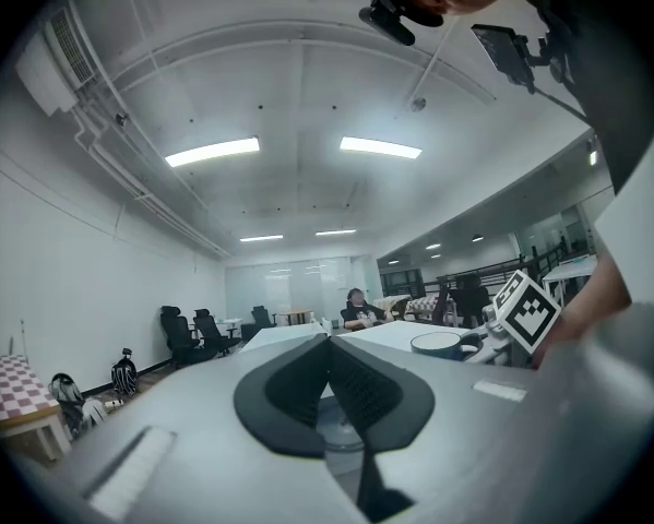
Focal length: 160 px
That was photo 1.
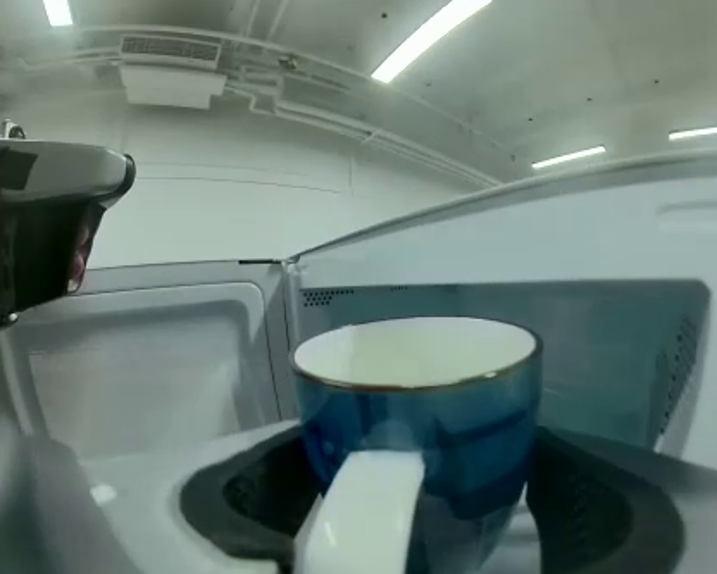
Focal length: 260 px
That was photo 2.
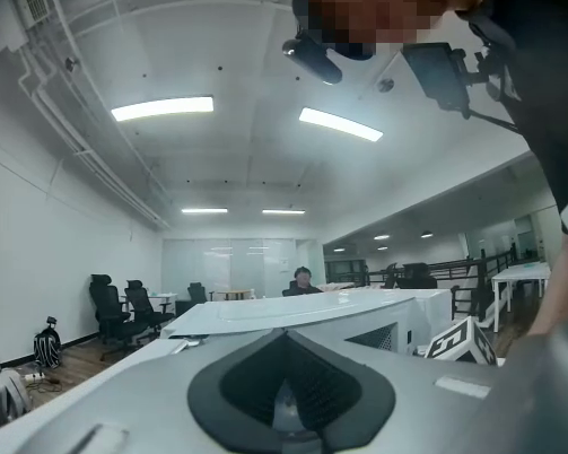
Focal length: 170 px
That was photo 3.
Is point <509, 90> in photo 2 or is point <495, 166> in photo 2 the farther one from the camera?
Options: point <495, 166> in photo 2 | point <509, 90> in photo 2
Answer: point <495, 166> in photo 2
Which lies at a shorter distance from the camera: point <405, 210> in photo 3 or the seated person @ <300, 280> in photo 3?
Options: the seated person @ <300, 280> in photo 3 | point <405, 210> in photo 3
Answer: the seated person @ <300, 280> in photo 3
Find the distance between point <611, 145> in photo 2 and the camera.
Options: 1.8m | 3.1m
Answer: 3.1m
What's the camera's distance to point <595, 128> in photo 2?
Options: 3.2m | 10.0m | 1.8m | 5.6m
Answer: 3.2m
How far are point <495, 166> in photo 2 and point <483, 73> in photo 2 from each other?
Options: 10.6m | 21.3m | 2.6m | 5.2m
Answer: 2.6m
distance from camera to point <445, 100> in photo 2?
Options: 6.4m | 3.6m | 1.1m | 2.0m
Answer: 3.6m
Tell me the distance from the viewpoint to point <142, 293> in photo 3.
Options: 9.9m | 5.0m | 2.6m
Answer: 2.6m
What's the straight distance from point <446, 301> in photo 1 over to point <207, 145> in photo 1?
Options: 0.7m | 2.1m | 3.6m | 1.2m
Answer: 3.6m
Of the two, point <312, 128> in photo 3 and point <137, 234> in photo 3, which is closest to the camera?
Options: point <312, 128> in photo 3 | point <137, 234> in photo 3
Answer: point <312, 128> in photo 3
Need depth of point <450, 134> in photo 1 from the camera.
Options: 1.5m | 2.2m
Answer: 2.2m
